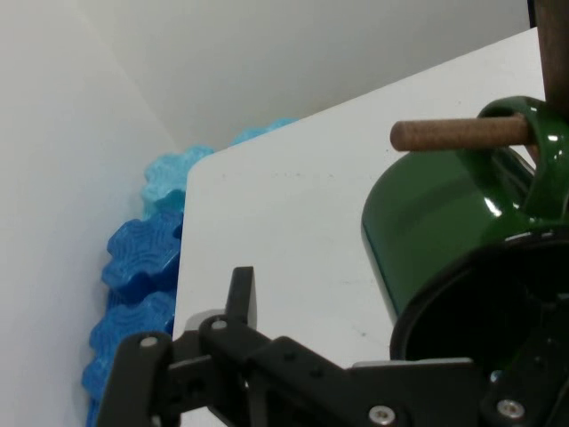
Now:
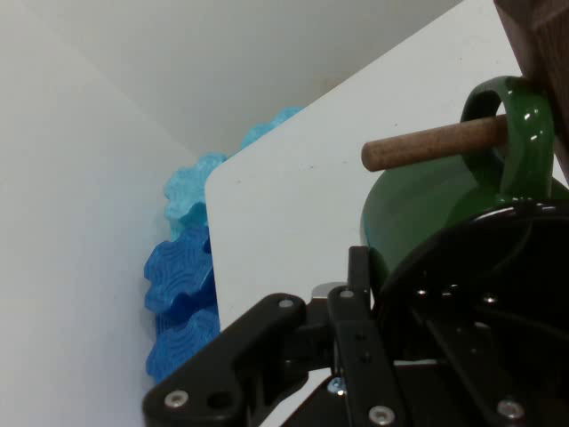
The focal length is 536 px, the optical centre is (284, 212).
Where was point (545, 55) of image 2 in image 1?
moved
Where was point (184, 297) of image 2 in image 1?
[143, 276]
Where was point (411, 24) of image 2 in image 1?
[416, 70]
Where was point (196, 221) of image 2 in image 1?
[171, 206]
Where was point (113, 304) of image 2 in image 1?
[69, 269]
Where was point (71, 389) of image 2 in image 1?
[9, 341]
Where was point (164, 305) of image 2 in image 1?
[121, 281]
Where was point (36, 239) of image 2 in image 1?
[7, 186]
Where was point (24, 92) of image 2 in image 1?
[28, 42]
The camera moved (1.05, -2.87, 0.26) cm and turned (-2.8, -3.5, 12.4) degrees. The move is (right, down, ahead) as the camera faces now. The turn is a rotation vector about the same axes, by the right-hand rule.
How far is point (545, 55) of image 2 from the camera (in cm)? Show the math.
In image 1: it moved, so can't triangulate
Depth by eye ~ 14.4 cm
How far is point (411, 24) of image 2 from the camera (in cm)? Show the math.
In image 1: (416, 70)
Lens distortion: small
Corrected for the turn = (416, 70) rotated by (2.8, 3.5, -12.4) degrees = (416, 10)
Disparity in y = 10 - 24 = -14 px
Pixels from centre = 10 - 212 = -202 px
Depth = (focal length * move down - pixels from centre * move ahead) / disparity = (536 * (-2.87) - (-202) * 0.26) / (-14) = (-1538.32 - (-52.52)) / (-14) = -1485.8 / (-14) = 106.1 cm
